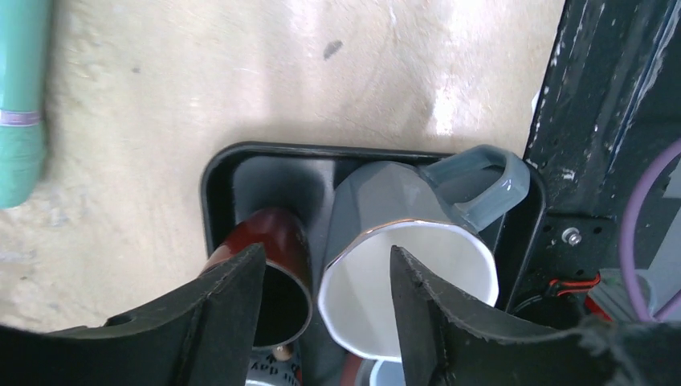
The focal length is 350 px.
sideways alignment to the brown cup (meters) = left 0.037
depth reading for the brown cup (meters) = 0.209
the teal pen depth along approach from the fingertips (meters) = 0.103
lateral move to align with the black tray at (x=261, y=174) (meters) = left 0.053
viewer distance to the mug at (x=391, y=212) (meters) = 0.151
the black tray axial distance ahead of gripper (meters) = 0.097
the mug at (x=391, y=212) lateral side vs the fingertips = right
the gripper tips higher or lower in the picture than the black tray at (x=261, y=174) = lower
